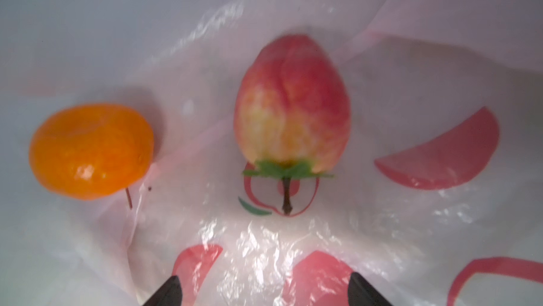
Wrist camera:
> Where is the orange mandarin at [90, 151] left-right relative to the gripper fingers, and how far in inches? A rough figure will do.
left by 4
> Give me the depth of the orange mandarin at [90, 151]. (Unit: inches) A rough figure will do. Number only.
4
